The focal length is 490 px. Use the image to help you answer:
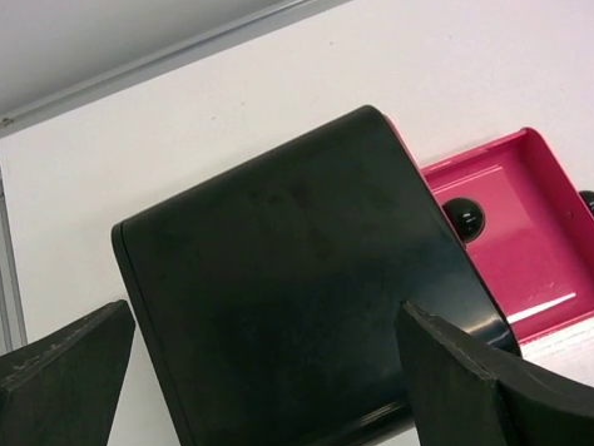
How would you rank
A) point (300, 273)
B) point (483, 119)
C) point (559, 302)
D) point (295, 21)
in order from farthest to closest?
point (295, 21) → point (483, 119) → point (559, 302) → point (300, 273)

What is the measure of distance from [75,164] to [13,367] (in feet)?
1.676

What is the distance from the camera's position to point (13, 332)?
50.3cm

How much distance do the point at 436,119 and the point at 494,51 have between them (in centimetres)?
10.0

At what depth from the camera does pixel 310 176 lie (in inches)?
11.99

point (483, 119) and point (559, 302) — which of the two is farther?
point (483, 119)

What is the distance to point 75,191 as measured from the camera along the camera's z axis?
21.28 inches

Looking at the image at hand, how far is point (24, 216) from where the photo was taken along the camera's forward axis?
53.8 centimetres

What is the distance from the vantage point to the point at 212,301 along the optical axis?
11.20 inches

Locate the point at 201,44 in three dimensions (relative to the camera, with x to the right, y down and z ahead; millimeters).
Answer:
(-114, -211, 590)

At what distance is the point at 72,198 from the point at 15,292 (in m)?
0.118

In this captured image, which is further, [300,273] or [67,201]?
[67,201]

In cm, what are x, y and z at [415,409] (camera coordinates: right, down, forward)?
(3.2, 5.0, 12.9)

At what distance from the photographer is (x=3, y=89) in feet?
1.898

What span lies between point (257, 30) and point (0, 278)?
414mm

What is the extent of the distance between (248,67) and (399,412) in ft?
1.401

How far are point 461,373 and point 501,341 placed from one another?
0.595 ft

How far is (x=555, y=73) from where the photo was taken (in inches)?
20.10

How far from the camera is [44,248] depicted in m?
0.521

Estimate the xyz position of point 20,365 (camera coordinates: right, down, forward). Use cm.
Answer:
(-5.4, 2.8, 9.2)

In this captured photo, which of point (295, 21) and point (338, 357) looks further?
point (295, 21)

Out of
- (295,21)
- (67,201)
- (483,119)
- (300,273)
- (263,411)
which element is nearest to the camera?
(263,411)

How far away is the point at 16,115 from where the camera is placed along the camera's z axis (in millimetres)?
598
